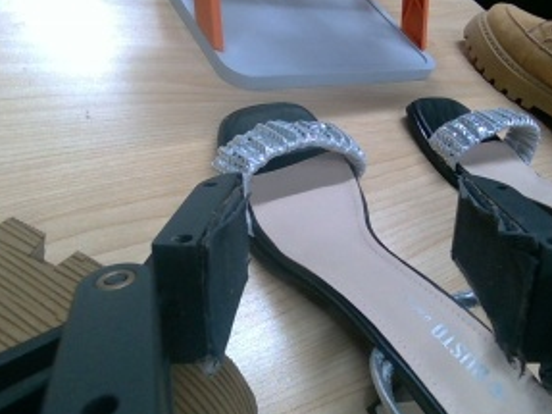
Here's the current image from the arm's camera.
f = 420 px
> camera to point (402, 241) distance pls
(Unit: cm) Digits only.
26.3
> Which lies at the greater depth: point (472, 201) or point (491, 366)?
point (491, 366)
> Depth of point (177, 168) from the viewer? (Unit: cm) Digits only.
24.9
> How far apart are point (491, 366) and point (420, 133) in real space, point to point? (Unit: cm) Digits only.
21.1
> Who is nearer to the camera, point (106, 276) or point (420, 133)?
point (106, 276)
> So how far away from us is point (118, 370) in this picture? (Unit: cm) Digits only.
5.7
> Could you work out the distance between point (402, 241) and point (472, 201)? (Unit: cm) Digits only.
17.2
